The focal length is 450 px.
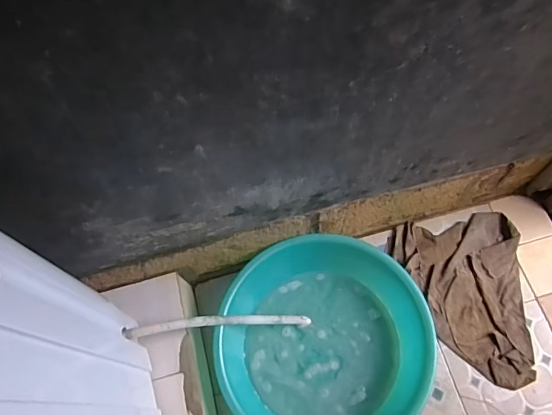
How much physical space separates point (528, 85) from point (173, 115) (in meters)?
0.637

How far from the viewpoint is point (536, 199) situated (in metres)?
1.329

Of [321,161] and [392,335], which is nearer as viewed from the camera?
[321,161]

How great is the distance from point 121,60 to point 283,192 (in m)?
0.481

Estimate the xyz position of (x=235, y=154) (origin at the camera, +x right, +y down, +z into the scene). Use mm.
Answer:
(-66, -87, 738)

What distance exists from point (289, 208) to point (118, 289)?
1.643ft

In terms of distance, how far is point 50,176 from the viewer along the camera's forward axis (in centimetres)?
65.9

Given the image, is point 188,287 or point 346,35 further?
point 188,287

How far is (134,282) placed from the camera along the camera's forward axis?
1.118 m

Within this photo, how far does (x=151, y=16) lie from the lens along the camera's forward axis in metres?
0.465

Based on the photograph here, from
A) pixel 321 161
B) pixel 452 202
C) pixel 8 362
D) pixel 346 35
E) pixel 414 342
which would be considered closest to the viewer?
pixel 8 362

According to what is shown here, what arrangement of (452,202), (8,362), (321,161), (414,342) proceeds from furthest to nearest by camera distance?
1. (452,202)
2. (414,342)
3. (321,161)
4. (8,362)

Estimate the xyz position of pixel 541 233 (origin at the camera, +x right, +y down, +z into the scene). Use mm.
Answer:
(791, 78, 1309)

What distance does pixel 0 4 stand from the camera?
412 millimetres

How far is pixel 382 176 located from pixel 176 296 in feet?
1.911

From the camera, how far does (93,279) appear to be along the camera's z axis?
1070 mm

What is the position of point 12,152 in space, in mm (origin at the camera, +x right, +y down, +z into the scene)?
(-340, -71, 590)

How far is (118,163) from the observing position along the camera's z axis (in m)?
0.679

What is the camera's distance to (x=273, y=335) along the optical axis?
1189mm

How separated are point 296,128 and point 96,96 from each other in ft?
1.007

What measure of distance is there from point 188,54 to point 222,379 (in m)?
0.755

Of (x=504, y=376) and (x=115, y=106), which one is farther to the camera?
(x=504, y=376)

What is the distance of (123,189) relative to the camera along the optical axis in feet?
2.428
